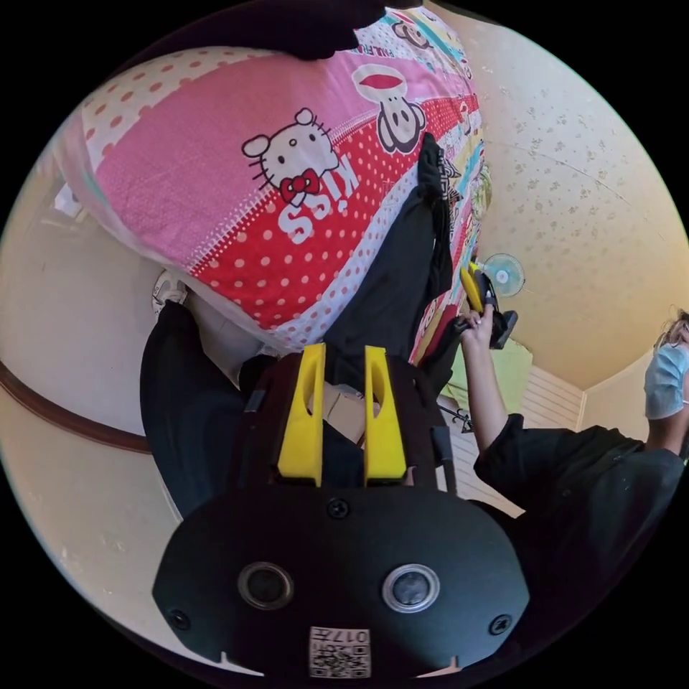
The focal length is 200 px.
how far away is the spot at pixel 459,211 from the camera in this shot 55.9 centimetres
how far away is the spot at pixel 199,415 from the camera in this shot 27.4 centimetres
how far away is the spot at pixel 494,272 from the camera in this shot 112.2 centimetres
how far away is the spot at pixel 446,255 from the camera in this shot 41.8 centimetres
